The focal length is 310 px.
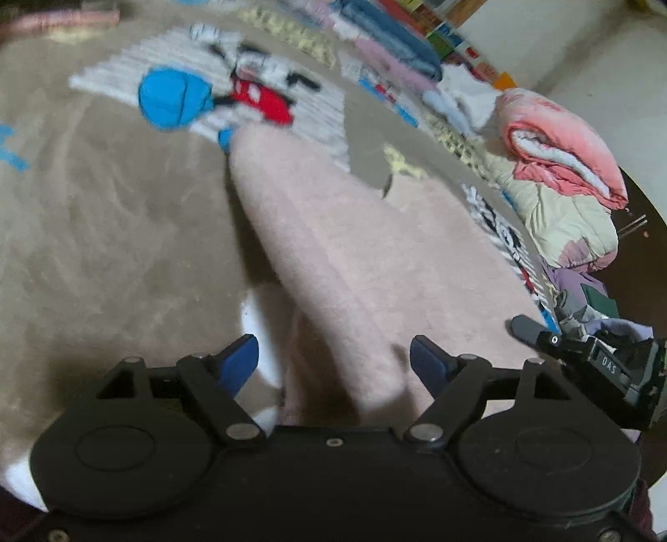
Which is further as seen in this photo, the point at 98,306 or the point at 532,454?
the point at 98,306

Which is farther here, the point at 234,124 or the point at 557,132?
the point at 557,132

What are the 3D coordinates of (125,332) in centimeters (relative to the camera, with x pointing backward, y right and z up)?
(-12.0, -9.9, -3.0)

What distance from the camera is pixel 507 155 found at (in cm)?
94.9

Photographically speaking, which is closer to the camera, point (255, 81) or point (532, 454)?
point (532, 454)

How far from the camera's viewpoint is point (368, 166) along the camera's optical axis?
35.8 cm

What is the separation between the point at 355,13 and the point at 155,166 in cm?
120.2

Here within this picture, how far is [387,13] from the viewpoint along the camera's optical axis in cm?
96.0

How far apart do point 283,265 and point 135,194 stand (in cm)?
10.5

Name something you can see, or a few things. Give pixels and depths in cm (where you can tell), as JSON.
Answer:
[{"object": "pale pink knitted sweater", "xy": [354, 249]}, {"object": "tan cartoon-mouse blanket", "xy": [104, 249], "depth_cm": 13.0}]

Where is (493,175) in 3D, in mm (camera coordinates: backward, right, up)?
(-961, 556, 326)

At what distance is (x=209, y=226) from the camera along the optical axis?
7.07 inches

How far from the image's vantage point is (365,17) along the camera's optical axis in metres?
0.93

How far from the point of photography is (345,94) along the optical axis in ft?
1.61

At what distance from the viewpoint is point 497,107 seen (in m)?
1.12

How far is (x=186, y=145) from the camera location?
0.20 meters

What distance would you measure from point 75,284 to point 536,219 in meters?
1.04

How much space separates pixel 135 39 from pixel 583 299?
3.773 ft
